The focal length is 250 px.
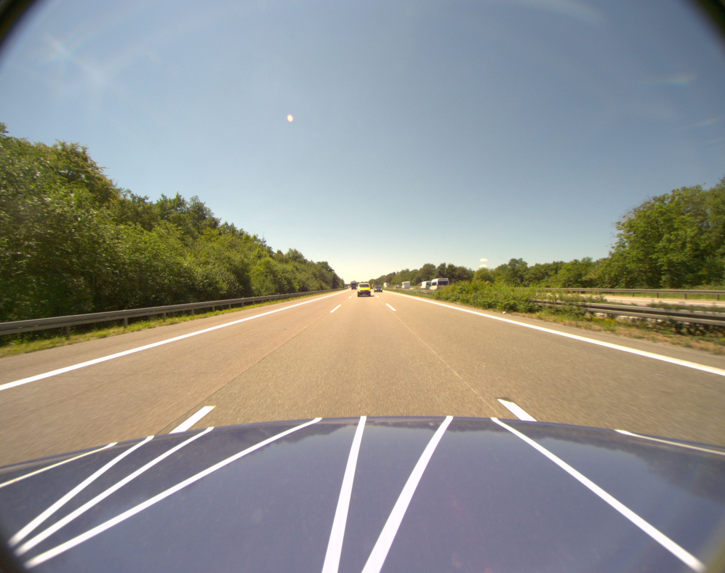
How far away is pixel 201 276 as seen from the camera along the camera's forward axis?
71.8ft

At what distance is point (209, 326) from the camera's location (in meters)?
11.3

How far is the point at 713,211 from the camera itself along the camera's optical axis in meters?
29.3

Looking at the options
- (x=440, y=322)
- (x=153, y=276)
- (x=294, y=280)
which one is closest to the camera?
(x=440, y=322)

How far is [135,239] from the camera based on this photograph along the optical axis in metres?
18.6

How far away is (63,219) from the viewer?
1140cm

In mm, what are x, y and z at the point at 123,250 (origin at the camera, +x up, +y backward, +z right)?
(2407, -15950, -15062)

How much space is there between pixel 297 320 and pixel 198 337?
14.7 feet

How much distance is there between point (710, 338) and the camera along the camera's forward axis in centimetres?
603

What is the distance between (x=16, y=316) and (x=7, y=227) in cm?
508

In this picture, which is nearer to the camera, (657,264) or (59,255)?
(59,255)

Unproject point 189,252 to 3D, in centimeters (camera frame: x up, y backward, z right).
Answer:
(414, -2844, -1948)

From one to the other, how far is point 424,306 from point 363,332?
10845mm

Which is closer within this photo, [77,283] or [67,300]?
[67,300]

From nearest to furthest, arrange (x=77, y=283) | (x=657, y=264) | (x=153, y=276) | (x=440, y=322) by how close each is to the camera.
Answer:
(x=440, y=322), (x=77, y=283), (x=153, y=276), (x=657, y=264)

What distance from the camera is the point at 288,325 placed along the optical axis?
36.5ft

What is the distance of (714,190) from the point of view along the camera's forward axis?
1230 inches

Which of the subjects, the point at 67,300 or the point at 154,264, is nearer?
the point at 67,300

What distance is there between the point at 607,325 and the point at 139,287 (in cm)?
2502

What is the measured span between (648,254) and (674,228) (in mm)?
4036

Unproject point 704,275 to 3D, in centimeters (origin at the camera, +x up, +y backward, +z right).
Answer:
(134, -2524, 3379)

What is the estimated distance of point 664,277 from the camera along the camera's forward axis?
2773cm

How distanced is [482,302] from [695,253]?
117 ft
